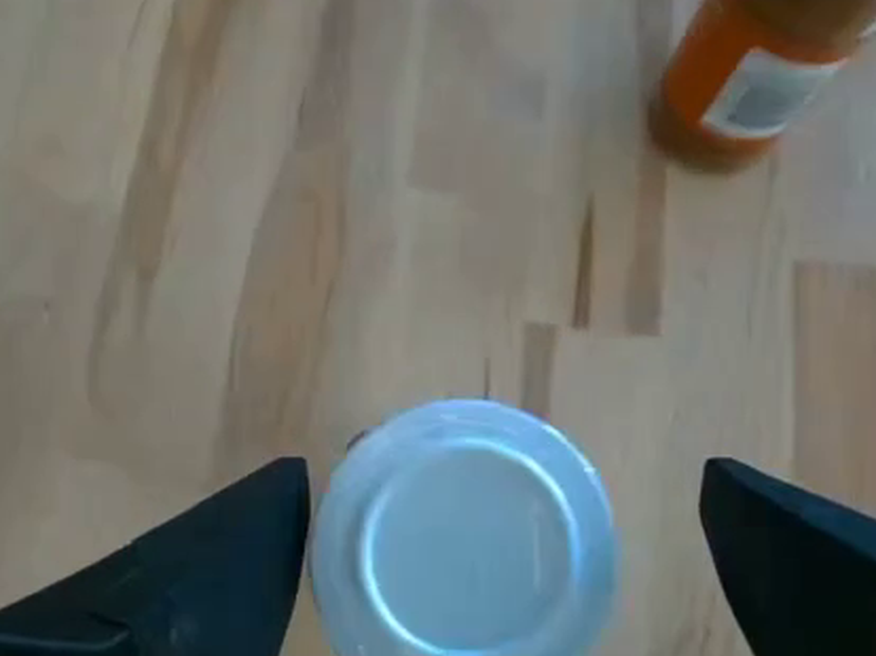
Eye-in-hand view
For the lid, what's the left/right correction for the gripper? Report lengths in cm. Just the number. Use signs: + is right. -0.8
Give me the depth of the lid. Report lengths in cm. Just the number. 9.7
